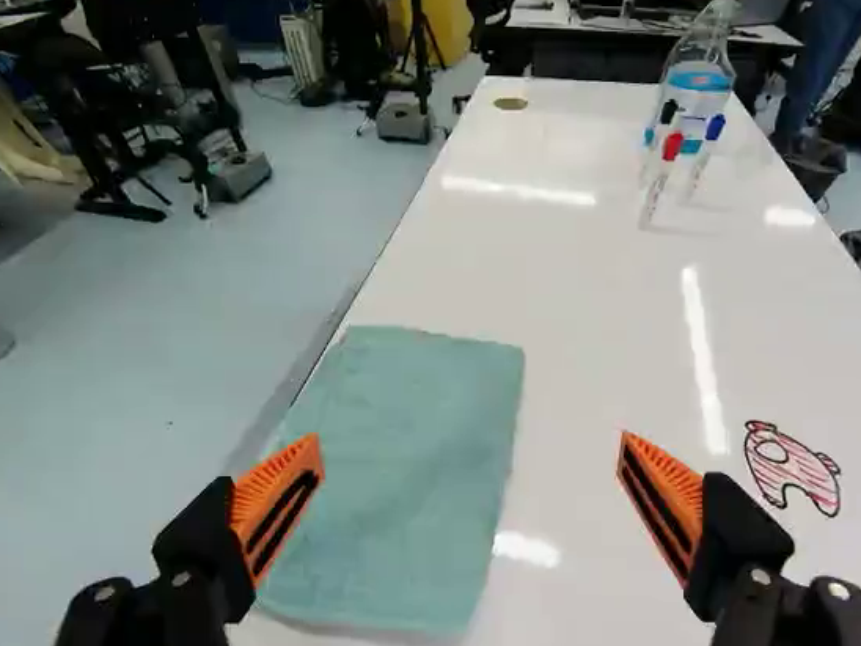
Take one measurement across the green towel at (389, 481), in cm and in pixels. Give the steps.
Real size ~ 24.7 cm
Edges: (366, 632), (412, 331)
Size in the image = sqrt((412 - 366)**2 + (632 - 331)**2) = 304 px
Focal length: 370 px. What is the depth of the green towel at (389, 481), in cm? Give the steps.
Depth = focal length * real size / size in the image = 370 * 24.7 / 304 = 30.1 cm
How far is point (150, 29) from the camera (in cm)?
178.9
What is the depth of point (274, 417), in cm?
121.9
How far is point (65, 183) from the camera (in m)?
2.349
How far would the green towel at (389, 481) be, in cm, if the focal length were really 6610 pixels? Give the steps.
Depth = focal length * real size / size in the image = 6610 * 24.7 / 304 = 537.1 cm
